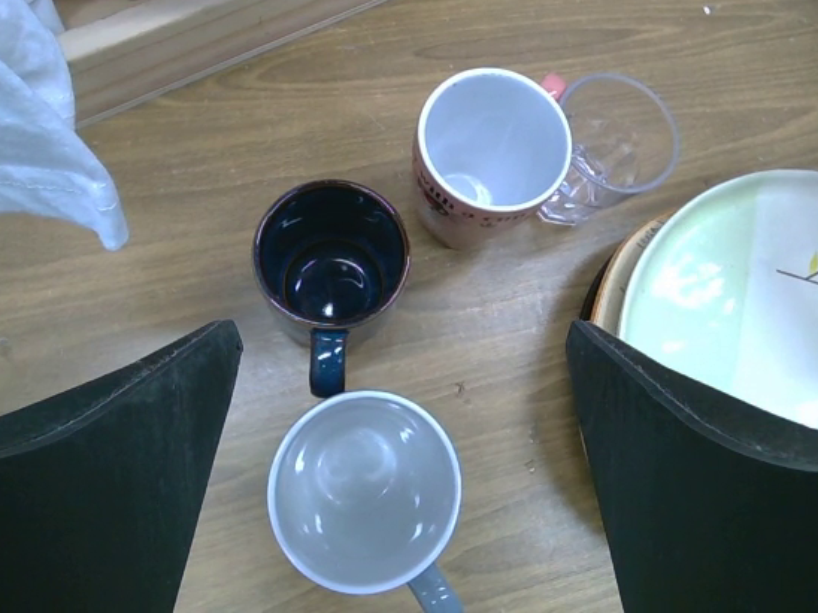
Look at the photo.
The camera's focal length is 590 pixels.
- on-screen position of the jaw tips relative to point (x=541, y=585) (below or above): above
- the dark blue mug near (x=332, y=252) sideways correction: 42 mm left
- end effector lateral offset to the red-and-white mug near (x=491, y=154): 41 mm right
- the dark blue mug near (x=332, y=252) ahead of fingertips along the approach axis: 115 mm
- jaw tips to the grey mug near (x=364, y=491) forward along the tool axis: 13 mm
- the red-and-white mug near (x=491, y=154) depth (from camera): 308 mm
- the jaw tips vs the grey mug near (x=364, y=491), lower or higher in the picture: higher
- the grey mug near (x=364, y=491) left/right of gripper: left
